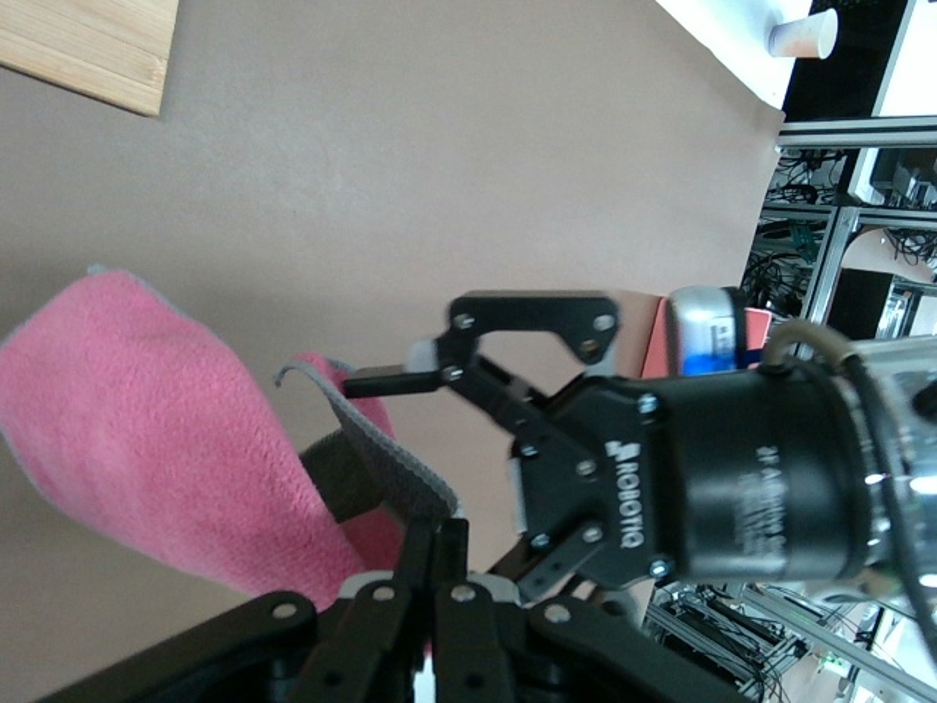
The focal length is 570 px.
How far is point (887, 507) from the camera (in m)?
0.19
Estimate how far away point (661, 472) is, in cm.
21.5
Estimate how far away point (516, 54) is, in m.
0.65
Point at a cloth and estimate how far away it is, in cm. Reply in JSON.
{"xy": [132, 425], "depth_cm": 25.0}
